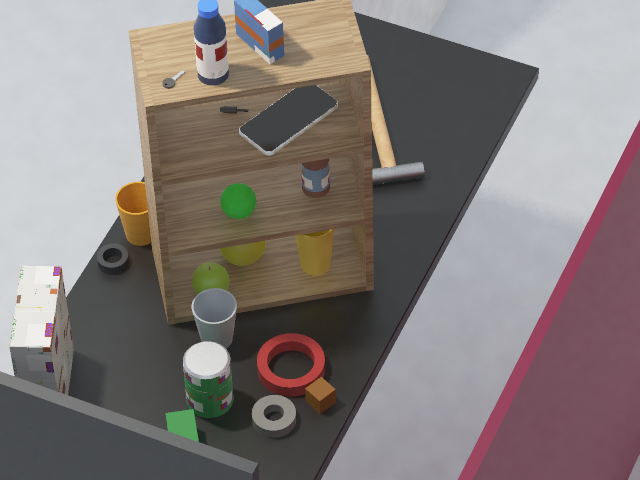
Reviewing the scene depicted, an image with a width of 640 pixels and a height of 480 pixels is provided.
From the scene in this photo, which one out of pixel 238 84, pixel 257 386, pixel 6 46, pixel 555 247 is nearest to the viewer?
pixel 238 84

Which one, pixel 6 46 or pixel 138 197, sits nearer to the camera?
pixel 138 197

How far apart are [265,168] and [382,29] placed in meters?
0.732

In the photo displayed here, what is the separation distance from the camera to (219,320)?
4577 millimetres

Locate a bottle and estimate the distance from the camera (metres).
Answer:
(210, 44), 4.151 metres

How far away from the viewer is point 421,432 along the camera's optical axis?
550.2 centimetres

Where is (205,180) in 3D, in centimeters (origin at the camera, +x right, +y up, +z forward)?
(-18.3, 9.5, 455.0)

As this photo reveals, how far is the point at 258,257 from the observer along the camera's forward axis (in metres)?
4.628

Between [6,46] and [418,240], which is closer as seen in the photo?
[418,240]

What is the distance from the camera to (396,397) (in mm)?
5558

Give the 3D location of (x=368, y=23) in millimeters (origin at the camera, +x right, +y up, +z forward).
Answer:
(86, 382, 5018)

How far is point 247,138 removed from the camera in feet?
14.332

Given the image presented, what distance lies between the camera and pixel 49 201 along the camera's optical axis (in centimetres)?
590.3

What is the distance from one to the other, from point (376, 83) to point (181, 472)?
3.484 ft

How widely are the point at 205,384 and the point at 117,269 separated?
34.7 cm

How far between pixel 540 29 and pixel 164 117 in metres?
1.936

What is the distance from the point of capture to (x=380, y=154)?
15.727 ft

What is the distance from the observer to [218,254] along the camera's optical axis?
4.671 m

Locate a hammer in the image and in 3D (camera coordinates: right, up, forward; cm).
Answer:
(385,147), at (11.1, 15.6, 479.6)
